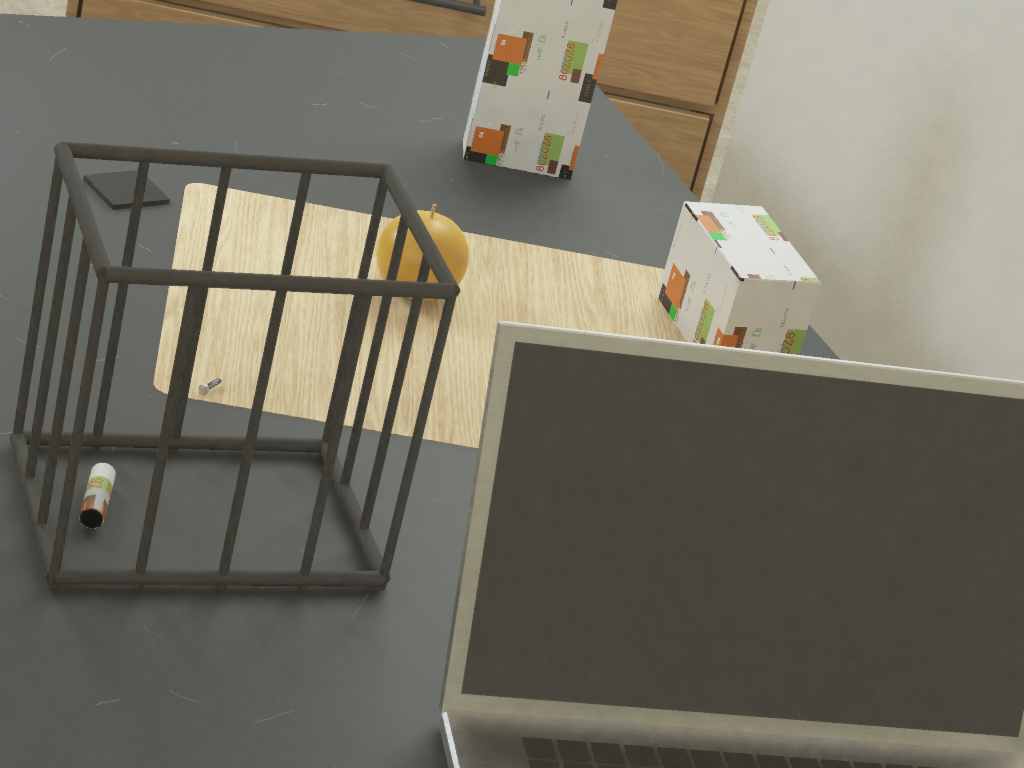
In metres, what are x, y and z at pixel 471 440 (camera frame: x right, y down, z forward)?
(-0.026, 0.036, 1.692)

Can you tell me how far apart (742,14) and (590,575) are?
1566mm

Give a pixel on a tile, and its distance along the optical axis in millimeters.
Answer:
(122, 189), 1877 millimeters

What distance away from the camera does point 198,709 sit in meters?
1.392

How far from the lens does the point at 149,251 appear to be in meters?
1.815

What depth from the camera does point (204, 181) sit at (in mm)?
1926

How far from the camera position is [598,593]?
142.7 centimetres

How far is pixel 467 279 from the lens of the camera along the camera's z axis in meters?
1.884

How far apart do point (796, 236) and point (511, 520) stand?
998 mm

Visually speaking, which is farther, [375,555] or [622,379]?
[375,555]

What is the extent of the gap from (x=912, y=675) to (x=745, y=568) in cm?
12.0

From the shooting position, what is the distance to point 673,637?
144.2cm

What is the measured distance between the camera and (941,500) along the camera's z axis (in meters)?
1.464

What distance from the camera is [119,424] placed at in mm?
1616

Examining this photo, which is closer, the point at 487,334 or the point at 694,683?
the point at 694,683

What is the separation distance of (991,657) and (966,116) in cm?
73.3

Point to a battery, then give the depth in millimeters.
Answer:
(97, 496), 1517 millimeters

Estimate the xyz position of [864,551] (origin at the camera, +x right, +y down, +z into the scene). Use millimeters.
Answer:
(194, 92, 1459)

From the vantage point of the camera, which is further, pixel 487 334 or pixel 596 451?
pixel 487 334
